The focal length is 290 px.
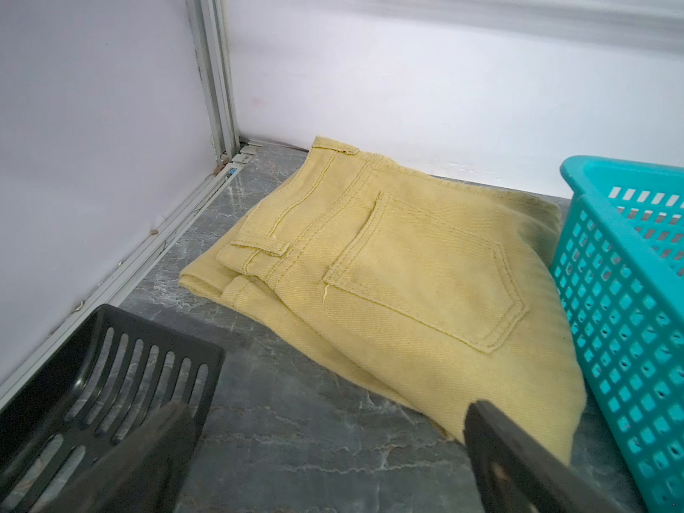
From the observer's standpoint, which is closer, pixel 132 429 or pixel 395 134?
pixel 132 429

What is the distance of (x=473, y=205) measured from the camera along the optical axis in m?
0.278

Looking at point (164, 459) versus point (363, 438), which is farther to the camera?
point (363, 438)

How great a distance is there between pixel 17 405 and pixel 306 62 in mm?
411

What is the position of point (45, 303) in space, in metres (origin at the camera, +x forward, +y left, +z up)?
(0.231, 0.259, -0.038)

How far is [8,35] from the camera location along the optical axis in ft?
0.616

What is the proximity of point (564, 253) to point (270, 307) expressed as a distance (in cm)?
21.8

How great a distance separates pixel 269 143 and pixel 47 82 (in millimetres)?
264

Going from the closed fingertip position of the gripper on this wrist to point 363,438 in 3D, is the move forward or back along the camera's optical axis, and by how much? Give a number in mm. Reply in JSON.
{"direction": "forward", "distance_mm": 82}

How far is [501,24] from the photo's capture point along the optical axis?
33.6cm

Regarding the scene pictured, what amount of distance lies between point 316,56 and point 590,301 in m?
0.374

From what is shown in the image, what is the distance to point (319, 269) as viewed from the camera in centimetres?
21.0

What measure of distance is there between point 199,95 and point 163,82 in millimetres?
66

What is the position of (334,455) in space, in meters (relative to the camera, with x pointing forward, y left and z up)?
(0.170, 0.005, -0.109)

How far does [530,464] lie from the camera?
0.225ft

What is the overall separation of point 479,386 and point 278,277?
0.454 feet

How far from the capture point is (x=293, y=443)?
17.1 centimetres

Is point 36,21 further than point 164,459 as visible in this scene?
Yes

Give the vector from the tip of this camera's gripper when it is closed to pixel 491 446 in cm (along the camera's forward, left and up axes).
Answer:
(-1.4, -4.8, 0.1)

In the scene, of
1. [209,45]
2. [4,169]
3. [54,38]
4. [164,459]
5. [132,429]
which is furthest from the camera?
[209,45]

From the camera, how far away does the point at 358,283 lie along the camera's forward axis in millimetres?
201

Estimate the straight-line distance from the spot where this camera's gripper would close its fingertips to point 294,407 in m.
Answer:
0.101

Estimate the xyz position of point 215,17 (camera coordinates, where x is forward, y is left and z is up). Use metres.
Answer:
(0.347, 0.161, 0.282)

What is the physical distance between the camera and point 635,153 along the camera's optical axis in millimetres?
403

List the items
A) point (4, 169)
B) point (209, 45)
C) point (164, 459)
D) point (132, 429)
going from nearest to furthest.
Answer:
point (164, 459) → point (132, 429) → point (4, 169) → point (209, 45)

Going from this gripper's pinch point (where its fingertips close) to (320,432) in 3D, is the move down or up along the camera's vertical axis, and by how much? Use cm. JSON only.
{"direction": "down", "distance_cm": 5.2}

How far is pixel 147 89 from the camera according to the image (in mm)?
312
